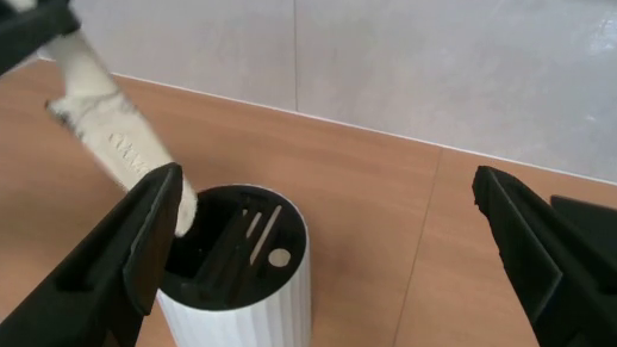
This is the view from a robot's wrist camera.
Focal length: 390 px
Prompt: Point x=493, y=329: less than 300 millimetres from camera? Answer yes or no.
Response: No

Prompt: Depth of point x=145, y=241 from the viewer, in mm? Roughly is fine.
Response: 91 millimetres

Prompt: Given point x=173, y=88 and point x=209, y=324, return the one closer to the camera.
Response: Point x=209, y=324

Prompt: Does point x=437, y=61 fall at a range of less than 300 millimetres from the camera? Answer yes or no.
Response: No

